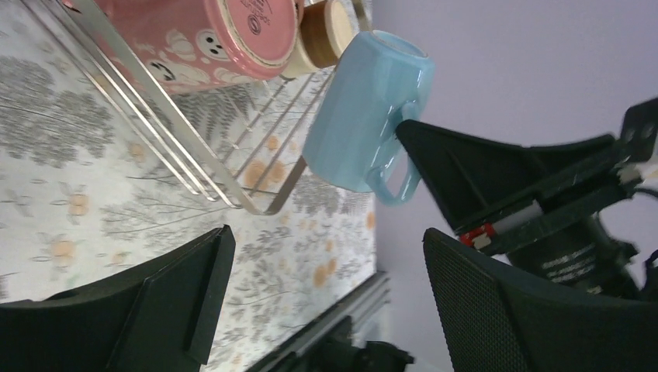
<question>In image terms, is the light blue mug at pixel x=378, y=92 left of the end effector?
A: No
B: Yes</question>
<answer>A</answer>
<question>In this image, is the patterned pink mug at pixel x=209, y=44 less than 20 cm from the tips of the fingers?
A: No
B: Yes</question>
<answer>B</answer>
<question>How far past the fingertips, in the pointing direction, is the light blue mug at pixel x=378, y=92?
A: 4 cm
B: 12 cm
C: 7 cm
D: 2 cm</question>
<answer>B</answer>
